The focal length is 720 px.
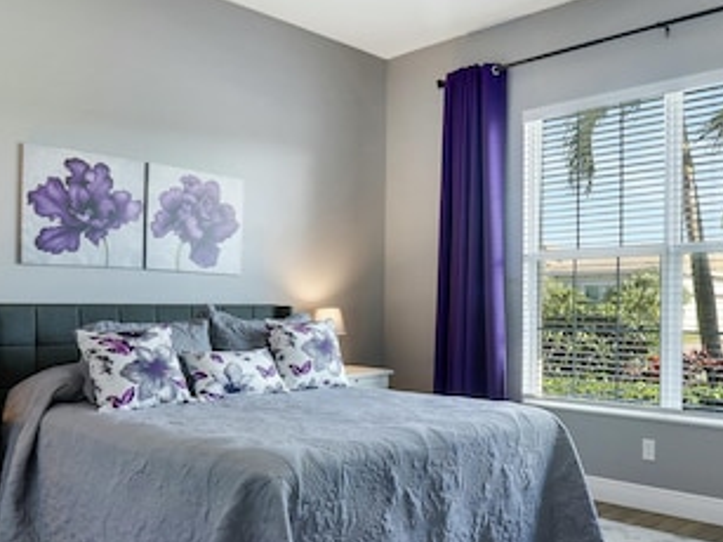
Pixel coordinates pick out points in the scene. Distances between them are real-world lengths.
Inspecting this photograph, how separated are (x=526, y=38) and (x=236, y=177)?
198 centimetres

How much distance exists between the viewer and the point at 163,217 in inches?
164

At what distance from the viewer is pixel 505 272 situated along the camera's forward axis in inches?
178

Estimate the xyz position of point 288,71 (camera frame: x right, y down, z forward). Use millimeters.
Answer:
(-442, -1253, 4846)

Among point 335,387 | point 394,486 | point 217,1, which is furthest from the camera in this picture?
point 217,1

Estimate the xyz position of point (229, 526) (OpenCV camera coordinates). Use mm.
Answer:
(-360, 711, 1978)

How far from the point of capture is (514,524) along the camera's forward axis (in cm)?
267

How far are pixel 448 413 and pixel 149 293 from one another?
200cm

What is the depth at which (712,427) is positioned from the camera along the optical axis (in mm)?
3496

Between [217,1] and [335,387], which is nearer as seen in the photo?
[335,387]

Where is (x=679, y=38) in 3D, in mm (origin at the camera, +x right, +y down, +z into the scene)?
(1696, -1221, 3814)

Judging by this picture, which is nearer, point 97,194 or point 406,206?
point 97,194

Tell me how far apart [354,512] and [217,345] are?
1.92 m

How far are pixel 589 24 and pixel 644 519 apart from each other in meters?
2.81

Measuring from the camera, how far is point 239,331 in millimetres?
3956

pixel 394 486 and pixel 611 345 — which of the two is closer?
pixel 394 486

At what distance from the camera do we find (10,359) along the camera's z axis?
3440 mm

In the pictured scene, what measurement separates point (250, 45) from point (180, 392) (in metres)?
2.36

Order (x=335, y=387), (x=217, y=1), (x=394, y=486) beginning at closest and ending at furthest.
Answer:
(x=394, y=486), (x=335, y=387), (x=217, y=1)

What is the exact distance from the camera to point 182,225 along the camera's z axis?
423 centimetres

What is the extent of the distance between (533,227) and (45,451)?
297 cm

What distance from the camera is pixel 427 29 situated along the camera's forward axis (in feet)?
16.0

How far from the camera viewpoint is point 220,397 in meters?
3.38
